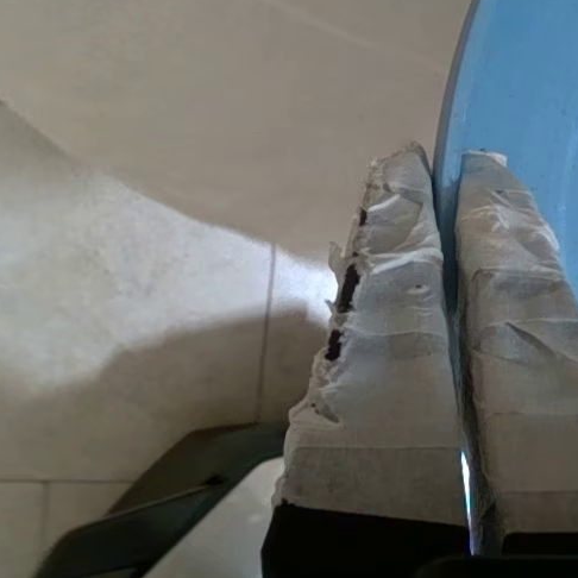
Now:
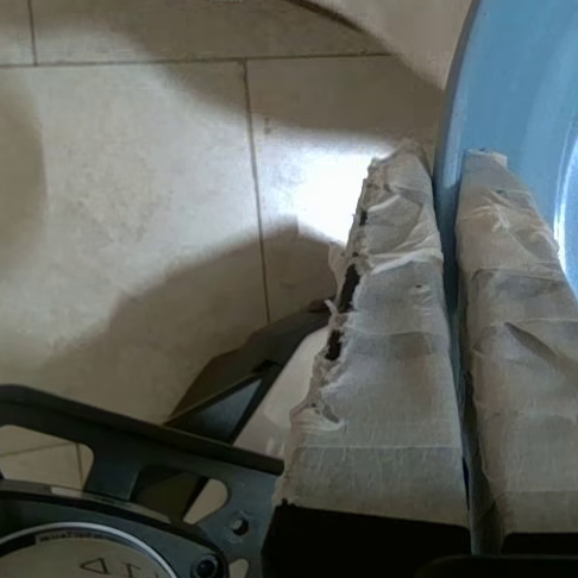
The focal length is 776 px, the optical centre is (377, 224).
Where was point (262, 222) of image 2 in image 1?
[271, 301]
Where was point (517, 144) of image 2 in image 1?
moved
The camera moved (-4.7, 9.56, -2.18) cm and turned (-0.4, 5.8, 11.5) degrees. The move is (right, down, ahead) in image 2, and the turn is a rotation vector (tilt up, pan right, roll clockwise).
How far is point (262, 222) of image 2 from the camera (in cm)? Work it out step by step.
Match in image 1: (271, 301)
Lens distortion: small
Without the rotation = (271, 301) rotated by (0.4, -5.8, -11.5) degrees = (208, 325)
Disparity in y = 325 - 222 = 103 px
Pixels from centre = 325 - 224 = 101 px
Depth = (focal length * move down - pixels from centre * move ahead) / disparity = (776 * 9.56 - 101 * (-2.18)) / 103 = (7418.56 - (-220.18)) / 103 = 7638.74 / 103 = 74.2 cm
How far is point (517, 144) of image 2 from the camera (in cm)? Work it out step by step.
Match in image 1: it moved, so can't triangulate
Depth: about 16.1 cm
